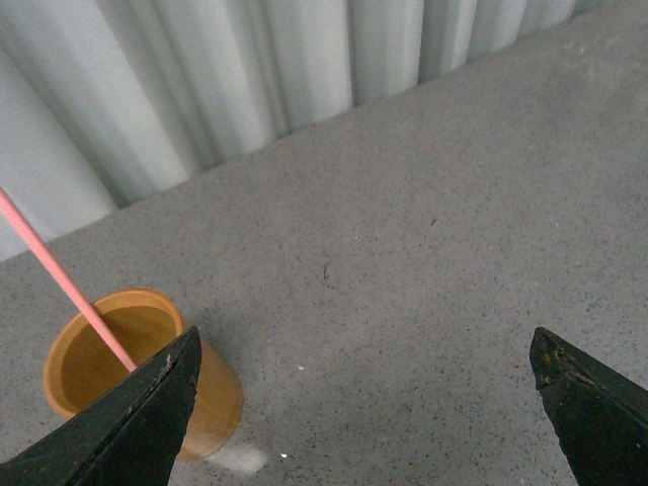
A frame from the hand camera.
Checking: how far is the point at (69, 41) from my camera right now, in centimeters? 37.5cm
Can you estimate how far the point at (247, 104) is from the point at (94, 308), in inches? 13.4in
